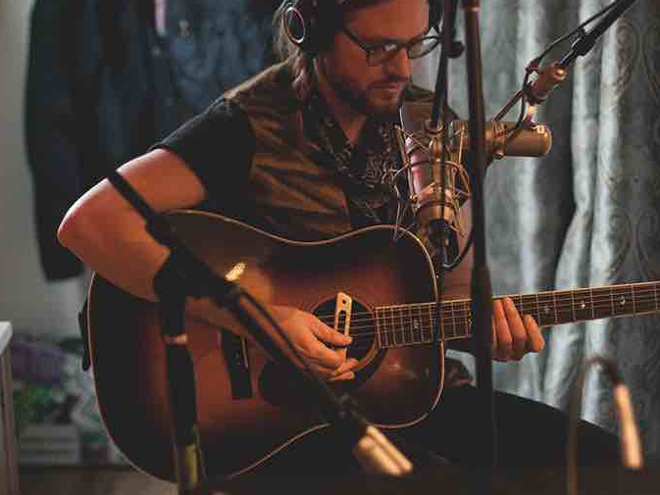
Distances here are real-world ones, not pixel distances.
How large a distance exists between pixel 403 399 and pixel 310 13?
640 mm

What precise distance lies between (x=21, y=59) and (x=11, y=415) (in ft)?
4.81

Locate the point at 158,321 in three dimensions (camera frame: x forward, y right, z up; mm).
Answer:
(2155, -280, -120)

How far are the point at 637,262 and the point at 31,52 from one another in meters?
1.82

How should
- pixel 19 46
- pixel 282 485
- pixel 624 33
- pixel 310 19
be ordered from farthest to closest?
pixel 19 46 → pixel 624 33 → pixel 310 19 → pixel 282 485

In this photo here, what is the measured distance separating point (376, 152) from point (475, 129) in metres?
0.69

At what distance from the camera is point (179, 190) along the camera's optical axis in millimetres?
2045

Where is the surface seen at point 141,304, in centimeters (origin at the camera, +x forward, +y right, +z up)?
(215, -31, -9)

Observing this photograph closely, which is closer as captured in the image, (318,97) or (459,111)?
(318,97)

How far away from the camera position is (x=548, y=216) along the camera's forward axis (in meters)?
3.21

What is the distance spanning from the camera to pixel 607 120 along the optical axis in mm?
2887

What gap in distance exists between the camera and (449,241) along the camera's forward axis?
1964mm

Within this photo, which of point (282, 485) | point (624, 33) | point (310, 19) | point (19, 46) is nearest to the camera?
point (282, 485)

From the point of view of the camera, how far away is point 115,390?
2.16m

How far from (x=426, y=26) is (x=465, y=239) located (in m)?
0.43

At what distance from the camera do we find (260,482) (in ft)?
3.83

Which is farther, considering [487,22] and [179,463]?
[487,22]

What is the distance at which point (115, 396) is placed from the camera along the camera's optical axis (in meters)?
2.16

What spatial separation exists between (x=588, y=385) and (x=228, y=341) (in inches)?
45.5

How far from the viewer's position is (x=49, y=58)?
3.70m

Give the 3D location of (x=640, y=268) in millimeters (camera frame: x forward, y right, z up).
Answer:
(2902, 688, -45)

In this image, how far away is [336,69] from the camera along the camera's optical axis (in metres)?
2.09

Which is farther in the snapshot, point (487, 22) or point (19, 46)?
point (19, 46)
